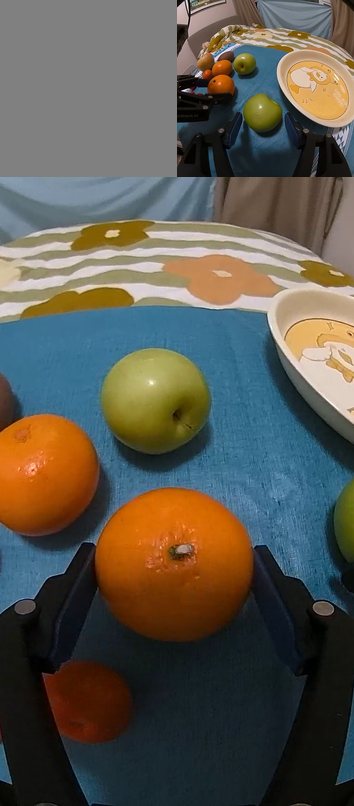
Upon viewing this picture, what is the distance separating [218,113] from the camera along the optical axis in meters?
0.147

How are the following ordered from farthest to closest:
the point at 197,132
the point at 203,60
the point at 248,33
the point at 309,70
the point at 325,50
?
the point at 248,33, the point at 325,50, the point at 203,60, the point at 309,70, the point at 197,132

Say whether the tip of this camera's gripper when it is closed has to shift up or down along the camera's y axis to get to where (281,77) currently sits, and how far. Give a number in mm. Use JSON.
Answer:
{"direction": "up", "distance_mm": 62}

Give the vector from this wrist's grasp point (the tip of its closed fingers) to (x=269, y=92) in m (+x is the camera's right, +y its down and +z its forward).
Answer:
(0.010, -0.036, 0.038)

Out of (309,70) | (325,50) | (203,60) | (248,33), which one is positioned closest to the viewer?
(309,70)

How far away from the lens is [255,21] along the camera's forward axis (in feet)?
4.247

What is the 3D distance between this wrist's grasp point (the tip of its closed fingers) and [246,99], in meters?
0.053

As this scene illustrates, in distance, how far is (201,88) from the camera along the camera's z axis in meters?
0.205

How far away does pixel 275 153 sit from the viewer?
96 mm

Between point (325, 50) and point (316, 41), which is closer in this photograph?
point (325, 50)

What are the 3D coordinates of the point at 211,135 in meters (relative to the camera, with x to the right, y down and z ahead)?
(-0.052, 0.045, 0.059)

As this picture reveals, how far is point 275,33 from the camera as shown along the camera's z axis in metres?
0.909

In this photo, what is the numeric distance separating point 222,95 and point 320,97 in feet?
0.584

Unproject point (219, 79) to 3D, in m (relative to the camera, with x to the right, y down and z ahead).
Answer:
(-0.085, -0.018, 0.140)

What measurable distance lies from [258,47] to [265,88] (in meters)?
0.221

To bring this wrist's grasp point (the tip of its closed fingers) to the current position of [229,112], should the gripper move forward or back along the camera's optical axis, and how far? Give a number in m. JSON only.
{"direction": "forward", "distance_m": 0.021}

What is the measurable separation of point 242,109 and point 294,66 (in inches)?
6.05

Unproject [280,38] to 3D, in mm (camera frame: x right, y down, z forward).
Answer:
(174, -563, 805)

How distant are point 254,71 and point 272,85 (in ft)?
0.226

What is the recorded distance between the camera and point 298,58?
19.6 cm

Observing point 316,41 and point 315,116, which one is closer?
point 315,116

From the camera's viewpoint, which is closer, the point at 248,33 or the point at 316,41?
the point at 316,41

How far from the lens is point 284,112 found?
13.5 cm

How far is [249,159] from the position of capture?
0.302ft

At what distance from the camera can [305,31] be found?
104.4 cm

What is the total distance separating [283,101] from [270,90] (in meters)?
0.036

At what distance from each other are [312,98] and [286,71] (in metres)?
0.080
